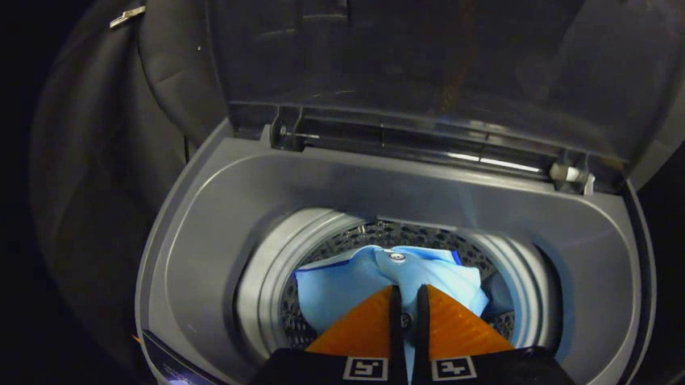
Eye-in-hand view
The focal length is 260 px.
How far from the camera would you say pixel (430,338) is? 8.1 centimetres
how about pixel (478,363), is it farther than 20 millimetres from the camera yes
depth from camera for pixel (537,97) 16.8 centimetres
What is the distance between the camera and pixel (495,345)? 6.7 centimetres
